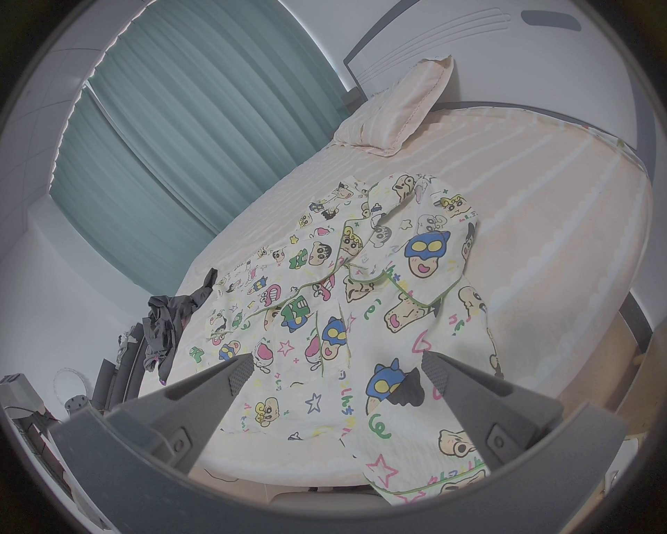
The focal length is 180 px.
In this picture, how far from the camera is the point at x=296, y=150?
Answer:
about 135.7 cm
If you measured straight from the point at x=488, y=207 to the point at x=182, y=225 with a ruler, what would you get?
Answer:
about 217.0 cm
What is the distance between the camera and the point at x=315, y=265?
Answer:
about 30.4 cm
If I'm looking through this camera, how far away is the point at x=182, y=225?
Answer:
about 145.7 cm
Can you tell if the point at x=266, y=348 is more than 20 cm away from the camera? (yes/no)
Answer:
yes
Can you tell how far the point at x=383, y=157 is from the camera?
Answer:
about 46.1 cm
